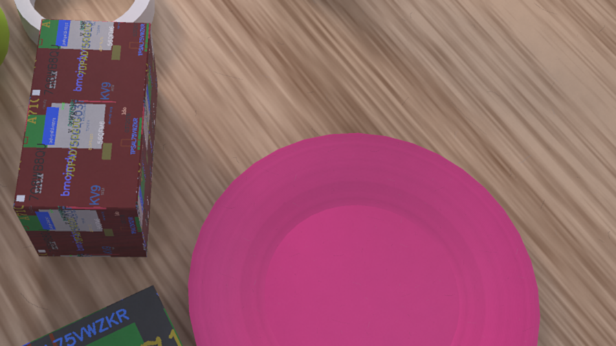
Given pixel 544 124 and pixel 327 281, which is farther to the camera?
pixel 544 124

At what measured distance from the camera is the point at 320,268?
0.498 meters

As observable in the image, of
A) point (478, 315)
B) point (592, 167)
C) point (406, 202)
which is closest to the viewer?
point (478, 315)

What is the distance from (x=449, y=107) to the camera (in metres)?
0.568

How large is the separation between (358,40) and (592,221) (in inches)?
8.20

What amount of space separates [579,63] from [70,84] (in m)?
0.370

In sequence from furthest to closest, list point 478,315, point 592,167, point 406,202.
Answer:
point 592,167, point 406,202, point 478,315

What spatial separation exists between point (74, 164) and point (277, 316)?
0.490 feet

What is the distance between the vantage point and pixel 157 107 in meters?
0.543

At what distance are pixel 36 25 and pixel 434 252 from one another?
0.999 feet

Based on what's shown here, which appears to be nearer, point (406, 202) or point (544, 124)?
point (406, 202)

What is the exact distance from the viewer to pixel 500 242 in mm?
506

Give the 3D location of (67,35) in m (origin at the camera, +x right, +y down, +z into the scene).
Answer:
(-0.144, -0.082, 0.476)

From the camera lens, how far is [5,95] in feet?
1.757

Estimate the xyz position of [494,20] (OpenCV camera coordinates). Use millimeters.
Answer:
(143, -117, 609)

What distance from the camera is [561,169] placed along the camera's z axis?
0.554 m

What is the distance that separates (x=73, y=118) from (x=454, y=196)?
243mm

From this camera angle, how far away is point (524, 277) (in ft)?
1.620

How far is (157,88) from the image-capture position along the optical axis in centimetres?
54.3

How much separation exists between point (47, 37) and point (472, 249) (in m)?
0.293

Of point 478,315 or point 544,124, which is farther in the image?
point 544,124

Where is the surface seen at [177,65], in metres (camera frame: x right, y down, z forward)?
(-0.092, -0.076, 0.561)

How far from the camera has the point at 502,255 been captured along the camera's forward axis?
50.2 cm
